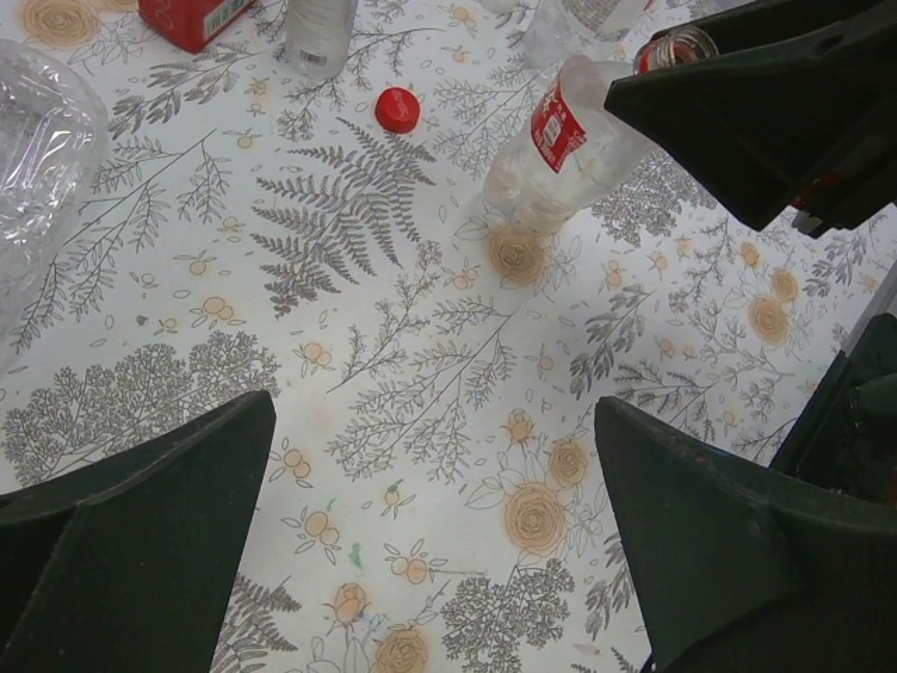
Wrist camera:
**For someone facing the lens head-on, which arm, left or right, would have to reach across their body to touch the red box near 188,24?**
Left.

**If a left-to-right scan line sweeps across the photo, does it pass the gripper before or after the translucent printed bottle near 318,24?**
After.

